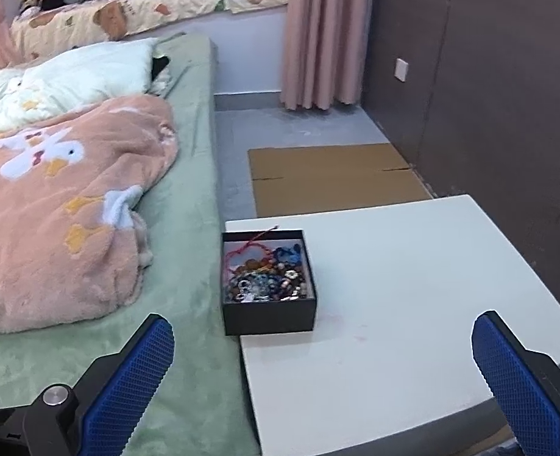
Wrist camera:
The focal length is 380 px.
Tell me the distance from the viewpoint to the spot at pixel <300, 433>. I need it in inches.
=> 13.2 in
Is the spot at pixel <105, 192> further away from the camera than the spot at pixel <412, 327>? Reply YES or NO.
=> YES
Quick one: depth of the spot at pixel <248, 241>, in inches?
=> 19.1 in
